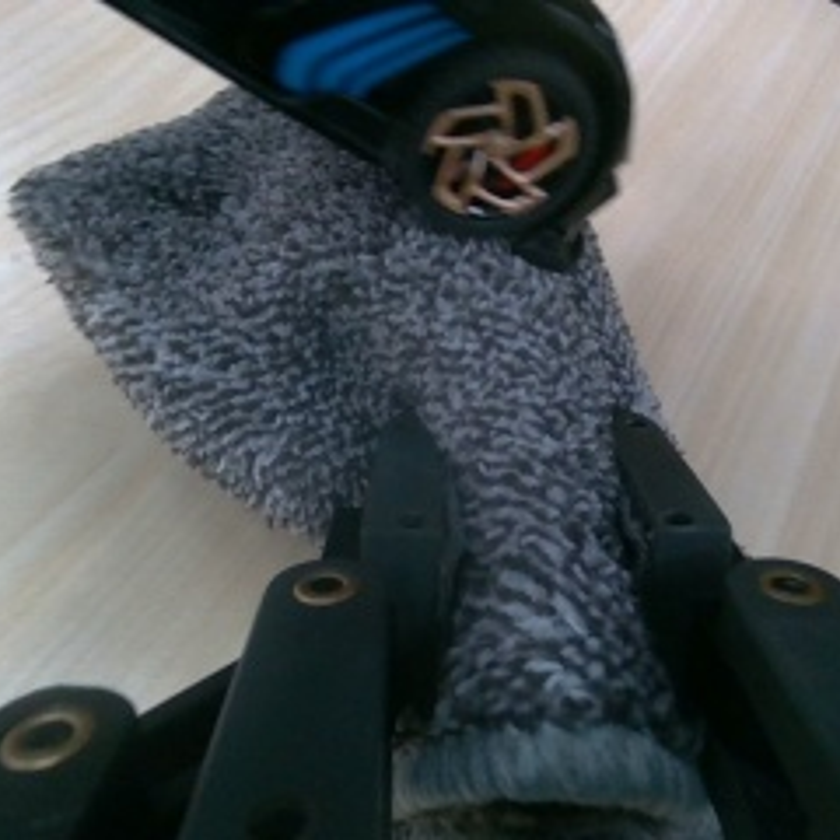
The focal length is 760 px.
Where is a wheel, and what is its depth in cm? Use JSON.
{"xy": [495, 145], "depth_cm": 7.9}
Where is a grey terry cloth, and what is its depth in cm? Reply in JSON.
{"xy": [285, 316], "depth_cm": 10.9}
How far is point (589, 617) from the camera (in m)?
0.078
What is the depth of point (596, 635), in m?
0.077
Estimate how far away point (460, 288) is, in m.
0.101
